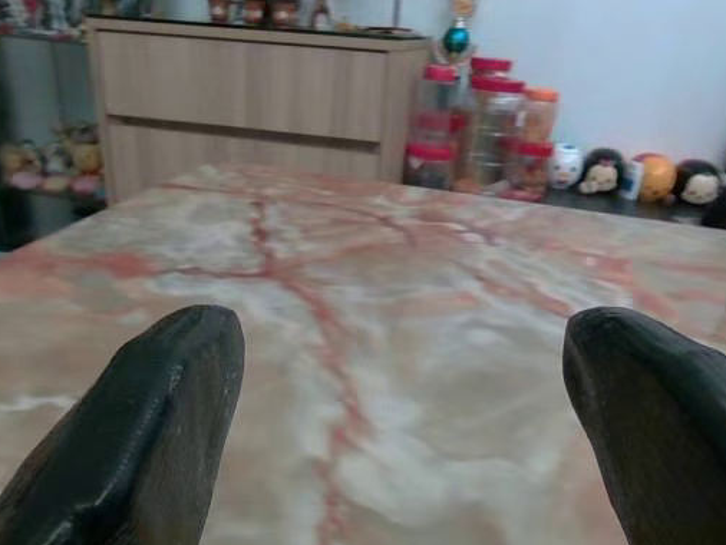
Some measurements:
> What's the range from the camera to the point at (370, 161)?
Approx. 41 inches.
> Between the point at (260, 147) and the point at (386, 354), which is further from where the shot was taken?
The point at (260, 147).
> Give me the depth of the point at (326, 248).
Approx. 21 inches.
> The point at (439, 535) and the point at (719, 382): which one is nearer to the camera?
The point at (719, 382).
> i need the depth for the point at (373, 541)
Approx. 9 inches.
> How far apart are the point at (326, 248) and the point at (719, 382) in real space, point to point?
Approx. 18 inches.
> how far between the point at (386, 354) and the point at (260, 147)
Approx. 31 inches.
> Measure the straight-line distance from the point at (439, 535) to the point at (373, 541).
Approx. 1 inch.
